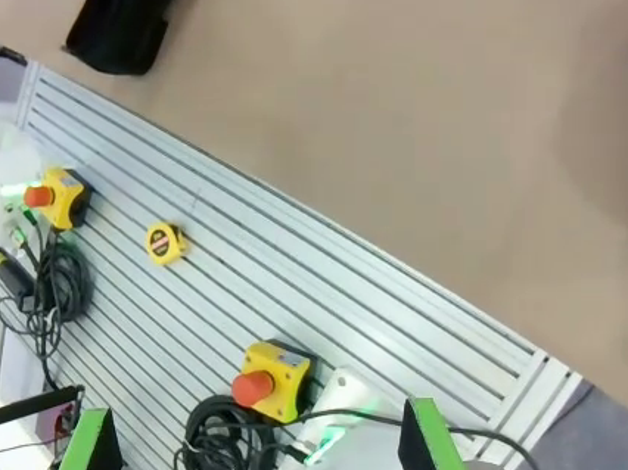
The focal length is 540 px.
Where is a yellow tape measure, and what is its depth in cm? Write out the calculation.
Position in the image: (165, 242)
Edges: (156, 223), (174, 260)
Span in pixels = √((174 - 156)² + (260 - 223)²) = 41 px
Actual span ≈ 6.1 cm
Depth = focal length × actual span / span in pixels = 540 × 6.1 / 41 = 80.3 cm
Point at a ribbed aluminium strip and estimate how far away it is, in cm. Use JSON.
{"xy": [369, 313], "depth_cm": 61.3}
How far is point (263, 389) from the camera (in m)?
0.60
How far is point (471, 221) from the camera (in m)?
0.40
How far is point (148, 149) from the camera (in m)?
0.79
